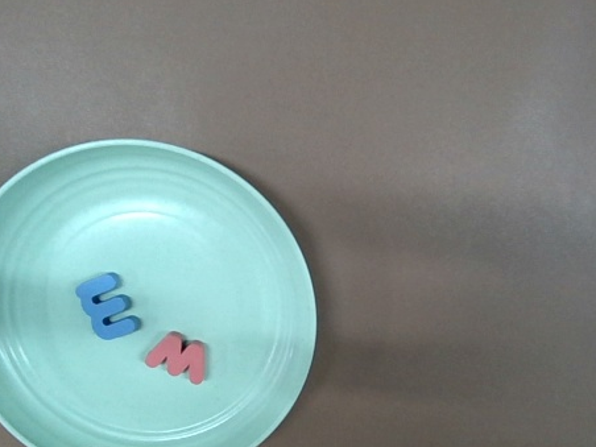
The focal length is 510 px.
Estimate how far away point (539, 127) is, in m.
0.300
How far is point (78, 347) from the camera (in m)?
0.308
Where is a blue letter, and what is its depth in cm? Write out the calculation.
Position in the image: (108, 306)
Opposite edges: (94, 279), (122, 335)
Size in the image = √((122 − 94)² + (335 − 279)²) = 63 px
True size ≈ 3.7 cm
Distance from the camera = focal length × true size / size in the image = 510 × 3.7 / 63 = 30.0 cm
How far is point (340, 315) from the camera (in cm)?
31.8
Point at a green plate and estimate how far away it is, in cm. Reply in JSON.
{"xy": [16, 227], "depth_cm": 28.3}
